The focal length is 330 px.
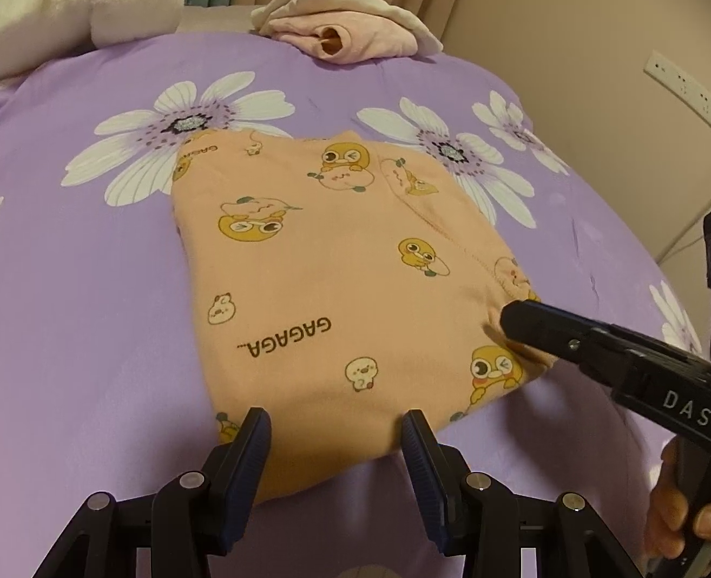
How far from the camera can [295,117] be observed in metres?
0.330

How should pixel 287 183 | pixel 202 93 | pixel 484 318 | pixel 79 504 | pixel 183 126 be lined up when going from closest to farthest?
1. pixel 79 504
2. pixel 484 318
3. pixel 287 183
4. pixel 183 126
5. pixel 202 93

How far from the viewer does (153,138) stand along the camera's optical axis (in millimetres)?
255

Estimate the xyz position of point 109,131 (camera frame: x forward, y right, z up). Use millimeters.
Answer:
(256, -256, 180)

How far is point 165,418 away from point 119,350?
0.044 metres

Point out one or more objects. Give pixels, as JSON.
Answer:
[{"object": "purple flowered bedspread", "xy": [43, 296]}, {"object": "white blanket", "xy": [49, 21]}, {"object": "power strip", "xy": [692, 92]}]

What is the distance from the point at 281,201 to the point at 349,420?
13.2cm

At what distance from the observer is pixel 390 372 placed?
0.126m

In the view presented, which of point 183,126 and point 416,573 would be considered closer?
point 416,573

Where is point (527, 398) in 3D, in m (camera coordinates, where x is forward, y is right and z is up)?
(0.164, 0.099, -0.059)

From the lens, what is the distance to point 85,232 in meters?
0.168

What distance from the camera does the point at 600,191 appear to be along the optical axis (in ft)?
2.685

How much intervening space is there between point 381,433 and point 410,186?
175mm

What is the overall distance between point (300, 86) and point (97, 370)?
0.397 metres

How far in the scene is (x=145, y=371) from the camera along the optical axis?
12.3 centimetres

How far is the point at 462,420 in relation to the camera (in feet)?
0.478

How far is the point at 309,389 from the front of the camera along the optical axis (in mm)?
118

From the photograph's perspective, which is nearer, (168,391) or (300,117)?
(168,391)
